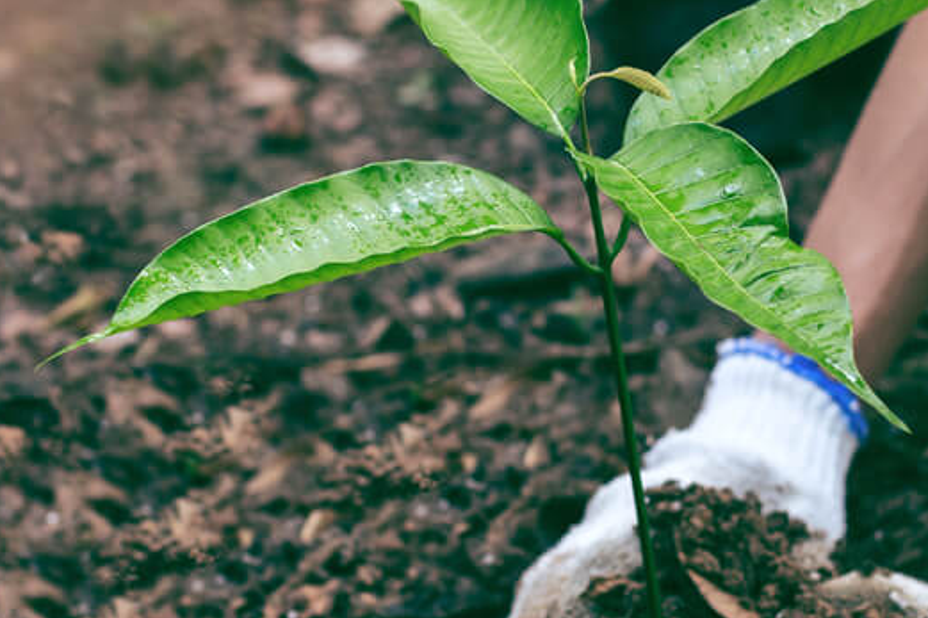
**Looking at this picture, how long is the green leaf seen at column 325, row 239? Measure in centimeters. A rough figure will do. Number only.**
15

